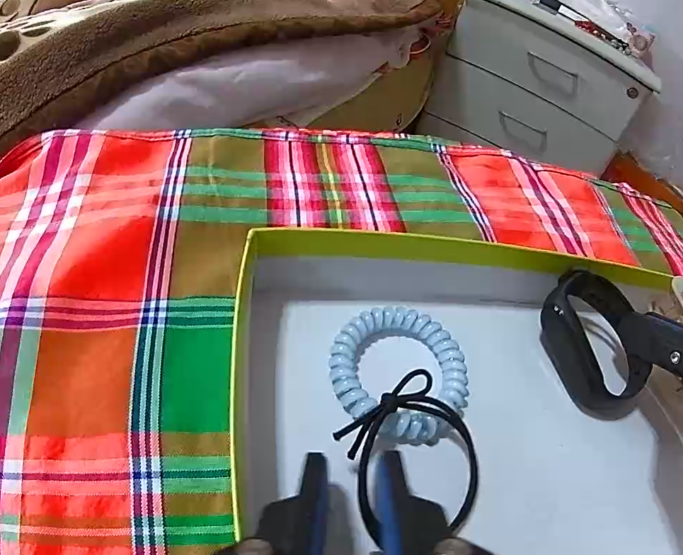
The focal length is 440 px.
Operator: Camera distance of the spot at (129, 403)? (in meters)
Robot: 0.132
Operator: Which would the camera see as farther away: the spot at (384, 138) or the spot at (563, 99)?
Robot: spot at (563, 99)
Operator: How far does the camera sit from the spot at (161, 487)? (in meters)
Robot: 0.116
Operator: Quick one: depth of the spot at (628, 379)? (in meters)
Robot: 0.170
Operator: What is the distance between the spot at (129, 403) and the spot at (563, 99), measured point to point? (in meters)
Robot: 0.854
Operator: Report the depth value at the spot at (349, 211). (in meters)
Robot: 0.216
Operator: I need to know: is the spot at (251, 156) over 0.1 meters from the camera? True or false?
Robot: True.
